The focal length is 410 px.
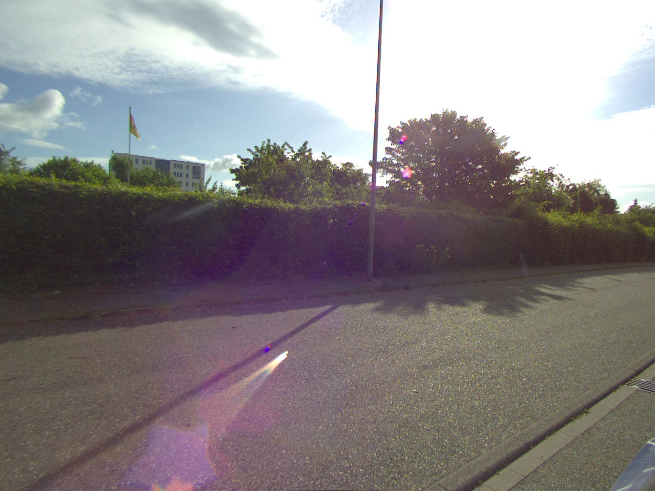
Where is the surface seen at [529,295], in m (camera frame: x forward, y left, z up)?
(10.20, -5.11, -1.21)

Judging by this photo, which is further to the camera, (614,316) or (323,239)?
(323,239)

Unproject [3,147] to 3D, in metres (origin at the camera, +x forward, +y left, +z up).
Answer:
(32.28, 25.45, 7.44)

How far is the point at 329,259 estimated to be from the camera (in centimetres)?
1104

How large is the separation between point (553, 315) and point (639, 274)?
12905 millimetres

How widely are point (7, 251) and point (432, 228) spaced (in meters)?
11.0

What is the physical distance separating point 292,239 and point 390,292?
2679 millimetres

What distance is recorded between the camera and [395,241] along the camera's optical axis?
12.3 metres

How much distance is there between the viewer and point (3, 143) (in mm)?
32251

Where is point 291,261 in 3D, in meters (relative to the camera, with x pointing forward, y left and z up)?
(10.15, 0.88, -0.38)

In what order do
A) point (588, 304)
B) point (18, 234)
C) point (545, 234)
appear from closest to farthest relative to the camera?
point (18, 234), point (588, 304), point (545, 234)

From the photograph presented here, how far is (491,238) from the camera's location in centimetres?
1581

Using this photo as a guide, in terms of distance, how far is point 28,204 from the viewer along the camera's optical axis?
667cm

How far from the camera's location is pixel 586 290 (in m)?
11.4

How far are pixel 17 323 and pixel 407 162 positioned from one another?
2314cm

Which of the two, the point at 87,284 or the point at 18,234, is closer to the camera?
the point at 18,234

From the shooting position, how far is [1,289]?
660cm

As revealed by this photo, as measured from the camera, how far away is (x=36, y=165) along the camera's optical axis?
2964 cm

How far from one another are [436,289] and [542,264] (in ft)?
36.2

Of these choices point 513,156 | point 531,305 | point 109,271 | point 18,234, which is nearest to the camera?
point 18,234

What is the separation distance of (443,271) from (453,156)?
566 inches

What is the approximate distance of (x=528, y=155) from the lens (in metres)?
25.2

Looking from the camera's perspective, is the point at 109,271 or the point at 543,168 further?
the point at 543,168
